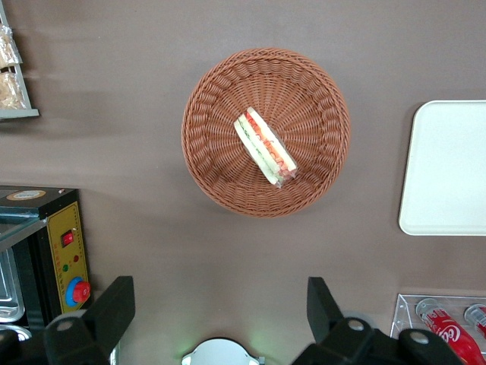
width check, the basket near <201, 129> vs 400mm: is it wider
nope
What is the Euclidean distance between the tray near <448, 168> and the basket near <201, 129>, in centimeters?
48.0
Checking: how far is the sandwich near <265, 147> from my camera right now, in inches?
18.9
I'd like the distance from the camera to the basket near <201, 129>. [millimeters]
543
